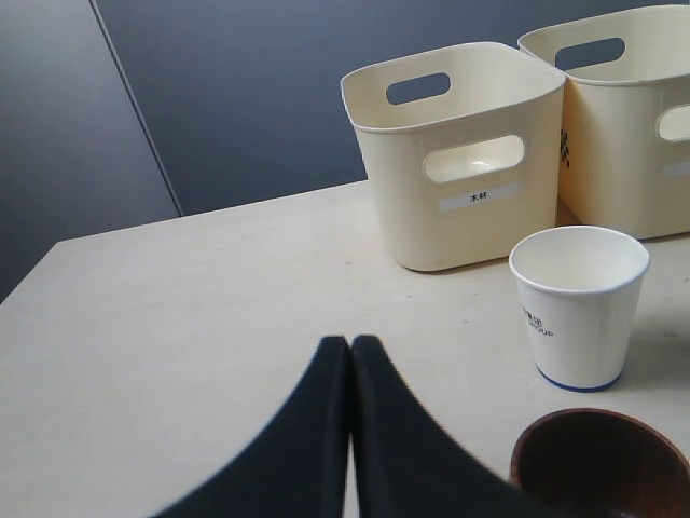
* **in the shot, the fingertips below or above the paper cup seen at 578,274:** below
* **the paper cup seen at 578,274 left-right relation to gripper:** right
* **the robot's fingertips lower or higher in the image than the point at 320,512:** higher
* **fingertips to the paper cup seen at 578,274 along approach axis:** 24.0 centimetres
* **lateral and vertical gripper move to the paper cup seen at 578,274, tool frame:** 16.3 centimetres to the right, then 8.6 centimetres down
